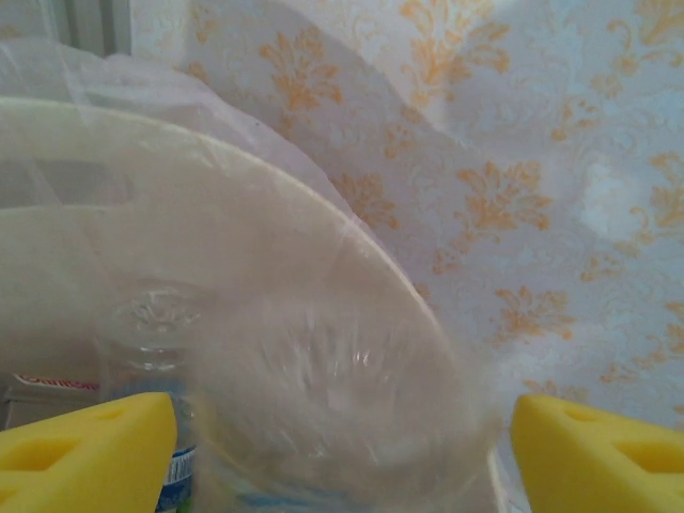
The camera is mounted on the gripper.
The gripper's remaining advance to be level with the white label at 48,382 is twelve centimetres.
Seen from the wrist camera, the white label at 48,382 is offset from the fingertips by eighteen centimetres to the left.
